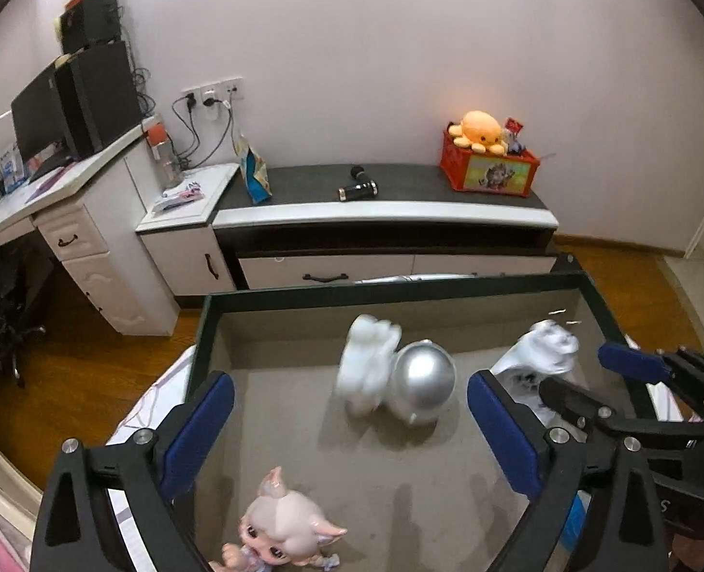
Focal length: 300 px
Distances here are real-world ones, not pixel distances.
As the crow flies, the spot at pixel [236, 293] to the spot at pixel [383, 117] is 101.2 cm.
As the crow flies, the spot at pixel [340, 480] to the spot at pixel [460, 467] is 7.3 cm.
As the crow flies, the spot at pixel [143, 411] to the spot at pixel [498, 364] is 24.7 cm.
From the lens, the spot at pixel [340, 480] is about 14.5 cm away.
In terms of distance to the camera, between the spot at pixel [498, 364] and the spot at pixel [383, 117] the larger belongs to the spot at pixel [383, 117].
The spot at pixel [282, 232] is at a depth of 87.6 cm.
